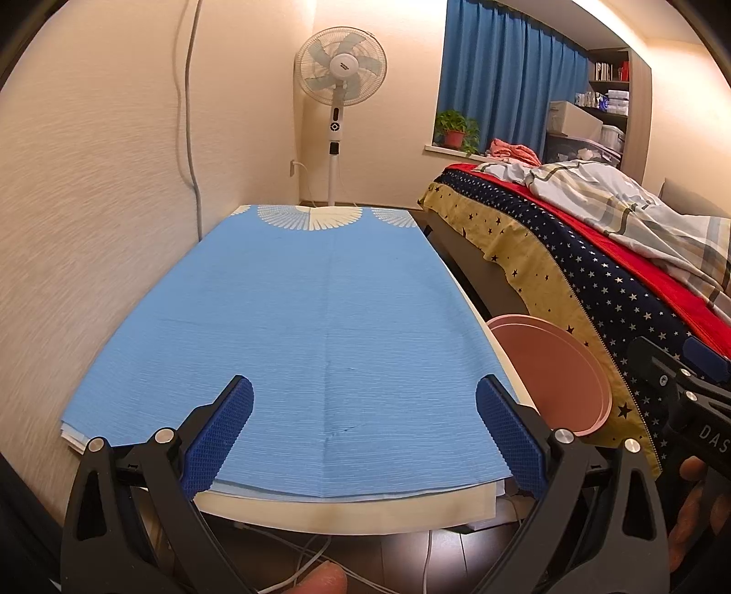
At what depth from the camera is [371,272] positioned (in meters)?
0.45

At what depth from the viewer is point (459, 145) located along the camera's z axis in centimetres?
172.3

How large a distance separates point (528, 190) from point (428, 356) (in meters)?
0.69

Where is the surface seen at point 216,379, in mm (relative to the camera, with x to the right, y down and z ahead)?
(-145, 78, 237)

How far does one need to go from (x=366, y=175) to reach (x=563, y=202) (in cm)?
127.2

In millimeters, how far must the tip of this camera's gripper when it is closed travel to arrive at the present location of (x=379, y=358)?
162

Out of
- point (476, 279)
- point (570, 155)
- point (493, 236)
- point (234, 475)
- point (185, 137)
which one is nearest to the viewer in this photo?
point (234, 475)

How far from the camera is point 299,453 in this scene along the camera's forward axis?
19.1cm

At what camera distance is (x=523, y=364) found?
46.7cm

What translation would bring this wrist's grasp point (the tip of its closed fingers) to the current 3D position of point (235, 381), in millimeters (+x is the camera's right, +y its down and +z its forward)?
(-49, -4, -36)

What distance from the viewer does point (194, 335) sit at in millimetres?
281

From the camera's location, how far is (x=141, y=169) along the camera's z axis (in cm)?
26.5

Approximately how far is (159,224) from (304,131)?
138.6 centimetres

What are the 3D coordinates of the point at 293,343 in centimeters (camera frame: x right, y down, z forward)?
(-7.8, 4.9, 29.5)

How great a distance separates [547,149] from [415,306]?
8.909 feet

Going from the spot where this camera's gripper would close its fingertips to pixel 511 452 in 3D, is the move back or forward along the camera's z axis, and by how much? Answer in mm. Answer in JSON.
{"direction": "back", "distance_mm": 58}

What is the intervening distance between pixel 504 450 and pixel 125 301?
42.0cm

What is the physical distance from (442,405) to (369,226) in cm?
46.6

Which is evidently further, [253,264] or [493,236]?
[493,236]

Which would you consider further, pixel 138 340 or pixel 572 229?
pixel 572 229

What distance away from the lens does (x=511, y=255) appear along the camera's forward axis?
63.1 cm

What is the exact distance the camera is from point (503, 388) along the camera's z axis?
9.1cm

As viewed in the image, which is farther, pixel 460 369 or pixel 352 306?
pixel 352 306

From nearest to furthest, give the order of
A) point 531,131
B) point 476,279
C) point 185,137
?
1. point 185,137
2. point 476,279
3. point 531,131

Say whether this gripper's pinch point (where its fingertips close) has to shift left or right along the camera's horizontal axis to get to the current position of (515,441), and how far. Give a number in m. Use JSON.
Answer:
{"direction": "right", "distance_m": 0.047}

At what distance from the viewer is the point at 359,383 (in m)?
0.26

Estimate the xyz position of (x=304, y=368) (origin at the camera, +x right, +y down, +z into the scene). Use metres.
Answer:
(-0.060, 0.069, 0.267)
